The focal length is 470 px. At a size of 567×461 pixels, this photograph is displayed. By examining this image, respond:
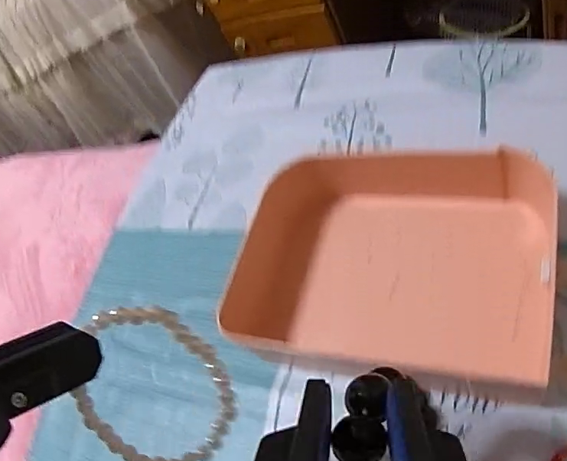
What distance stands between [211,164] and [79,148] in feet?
5.018

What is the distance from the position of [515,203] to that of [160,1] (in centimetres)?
119.5

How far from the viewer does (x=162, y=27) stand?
1.198 meters

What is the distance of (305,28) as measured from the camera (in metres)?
1.134

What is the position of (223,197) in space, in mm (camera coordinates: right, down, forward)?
(-50, -28, 386)

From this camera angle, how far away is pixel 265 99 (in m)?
0.440

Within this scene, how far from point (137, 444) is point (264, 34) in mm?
1127

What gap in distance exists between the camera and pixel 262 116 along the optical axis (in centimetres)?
42.7

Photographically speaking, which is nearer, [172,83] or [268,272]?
[268,272]

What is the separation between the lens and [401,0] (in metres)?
1.208

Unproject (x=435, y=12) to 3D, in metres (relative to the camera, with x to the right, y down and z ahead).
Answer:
(0.387, -0.601, 1.128)

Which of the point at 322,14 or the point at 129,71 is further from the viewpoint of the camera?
the point at 129,71

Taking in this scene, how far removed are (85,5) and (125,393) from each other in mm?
1209

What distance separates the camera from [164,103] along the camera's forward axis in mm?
1437

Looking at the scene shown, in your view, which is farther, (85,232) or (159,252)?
(85,232)

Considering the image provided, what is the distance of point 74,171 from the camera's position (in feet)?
2.635

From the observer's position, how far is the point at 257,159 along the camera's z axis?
0.394 metres
